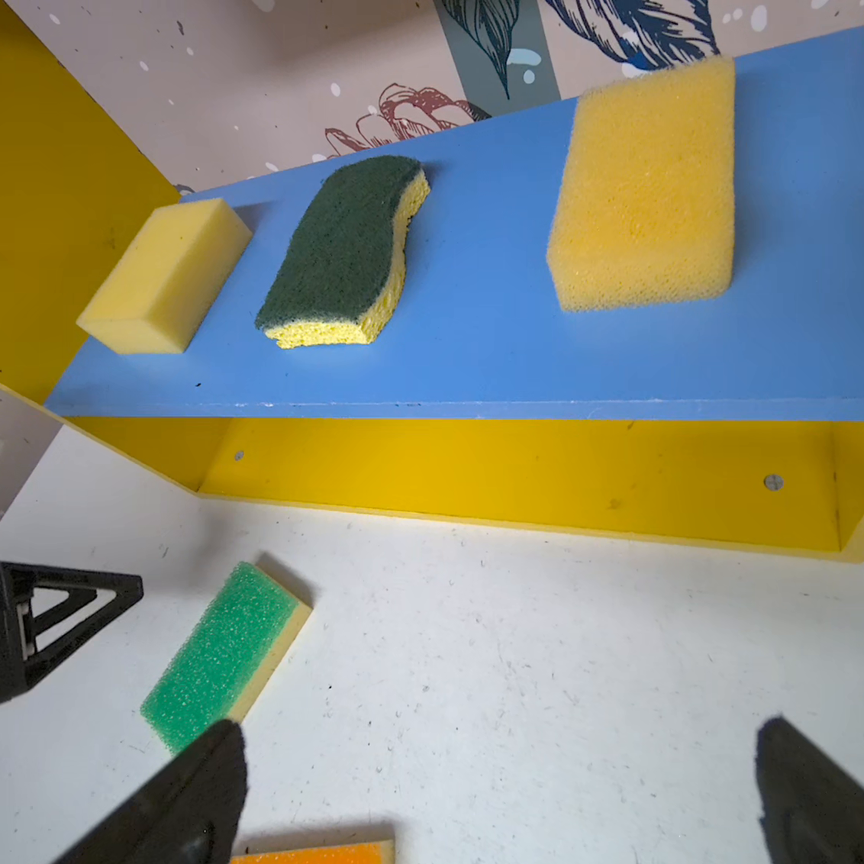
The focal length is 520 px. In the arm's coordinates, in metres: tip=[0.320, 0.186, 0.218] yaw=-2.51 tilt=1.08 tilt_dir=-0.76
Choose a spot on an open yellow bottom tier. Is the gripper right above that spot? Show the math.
Open yellow bottom tier: pixel (524, 475)
Where the gripper would land: (631, 783)
Error right in the image ≈ -0.045 m
Error up in the image ≈ 0.169 m
Image right, in the arm's axes = (cos(yaw), sin(yaw)) = (cos(-2.51), sin(-2.51)) = (-0.807, -0.590)
Image up, in the arm's axes = (-sin(yaw), cos(yaw)) = (0.590, -0.807)
Move = error right × image right + error up × image up = -0.045 × (-0.807, -0.590) + 0.169 × (0.590, -0.807) = (0.136, -0.110) m
New position = tip + move = (0.320, 0.186) + (0.136, -0.110) = (0.456, 0.076) m
Length of the move = √(0.136² + (-0.110)²) = 0.175 m
Lined up (within 0.02 m)? 0.175 ≥ 0.02, so no
